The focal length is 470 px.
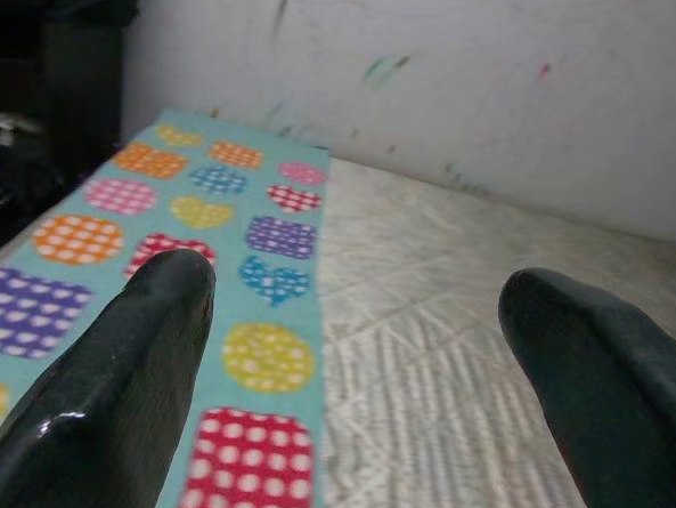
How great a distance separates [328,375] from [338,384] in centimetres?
1.9

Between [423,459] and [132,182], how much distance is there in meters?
0.740

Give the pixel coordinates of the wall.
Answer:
(477,73)

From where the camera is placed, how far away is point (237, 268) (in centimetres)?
79.5

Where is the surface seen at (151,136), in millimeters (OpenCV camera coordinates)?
(-453, -285, 1122)

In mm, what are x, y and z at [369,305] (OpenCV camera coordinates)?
(57, 91, 819)

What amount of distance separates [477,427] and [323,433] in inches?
8.82

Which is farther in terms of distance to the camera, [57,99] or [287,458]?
[57,99]

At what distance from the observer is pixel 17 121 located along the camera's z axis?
1007 mm

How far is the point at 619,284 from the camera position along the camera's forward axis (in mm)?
1197

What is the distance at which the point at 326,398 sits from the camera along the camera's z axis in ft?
2.029

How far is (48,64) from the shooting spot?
94.7 cm

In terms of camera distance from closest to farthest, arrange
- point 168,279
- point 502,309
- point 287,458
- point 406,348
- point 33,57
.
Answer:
point 168,279 → point 502,309 → point 287,458 → point 406,348 → point 33,57

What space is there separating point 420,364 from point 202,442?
35.1 centimetres

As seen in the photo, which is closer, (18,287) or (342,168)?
(18,287)

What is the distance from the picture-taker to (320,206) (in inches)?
42.82

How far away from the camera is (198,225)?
0.870 metres

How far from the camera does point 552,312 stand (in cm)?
8.6
